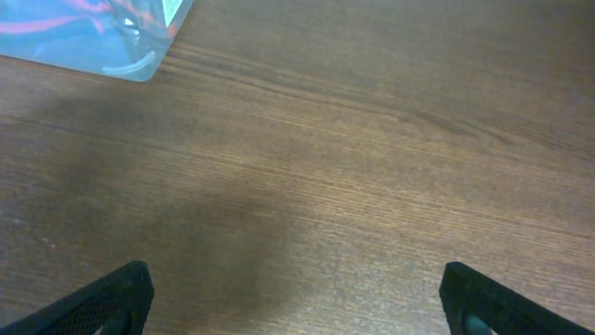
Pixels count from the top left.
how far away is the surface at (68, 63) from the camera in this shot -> 22.2 cm.
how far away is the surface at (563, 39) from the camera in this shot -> 36.0 cm.
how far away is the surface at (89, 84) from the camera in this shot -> 21.9 cm.
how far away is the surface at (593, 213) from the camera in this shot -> 23.7 cm.
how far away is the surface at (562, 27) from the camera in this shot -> 37.4 cm.
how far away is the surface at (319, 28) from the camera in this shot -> 29.4 cm.
